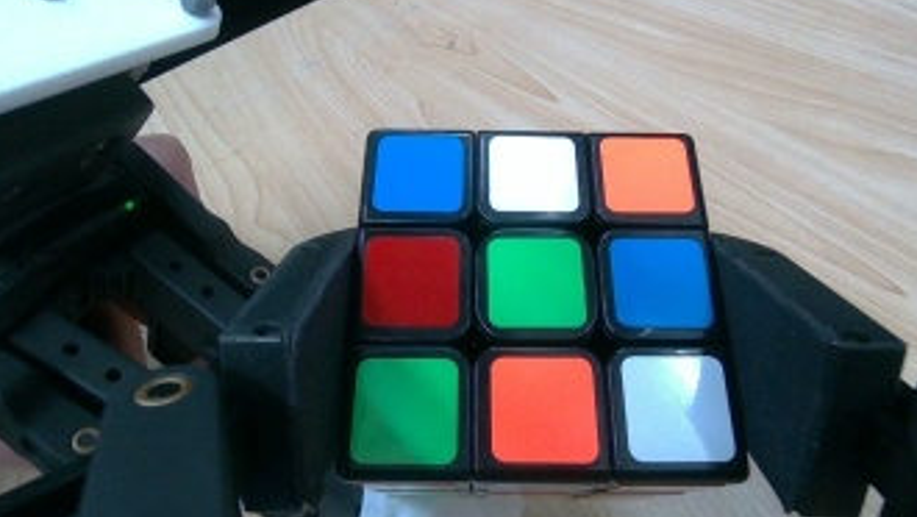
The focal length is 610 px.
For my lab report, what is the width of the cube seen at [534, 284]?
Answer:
Looks like 0.048 m.
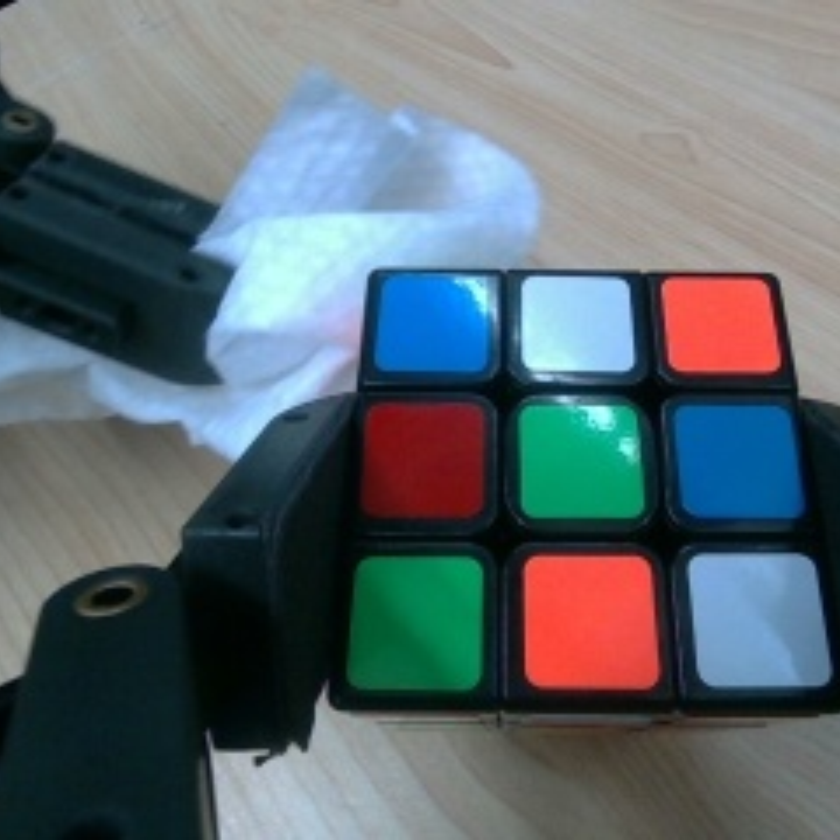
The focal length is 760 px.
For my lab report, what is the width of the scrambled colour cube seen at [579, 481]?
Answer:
Looks like 0.049 m.
